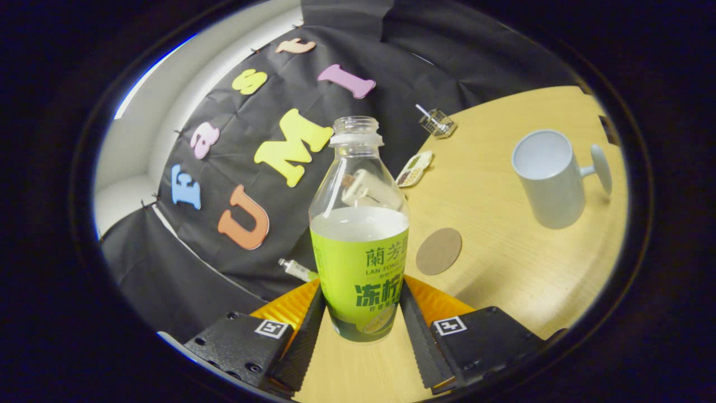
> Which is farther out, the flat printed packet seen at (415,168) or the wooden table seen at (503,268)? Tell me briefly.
The flat printed packet is further away.
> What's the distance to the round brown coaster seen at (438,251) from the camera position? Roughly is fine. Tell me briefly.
Depth: 297 mm.
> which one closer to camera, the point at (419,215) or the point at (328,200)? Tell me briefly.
It looks like the point at (328,200) is nearer.
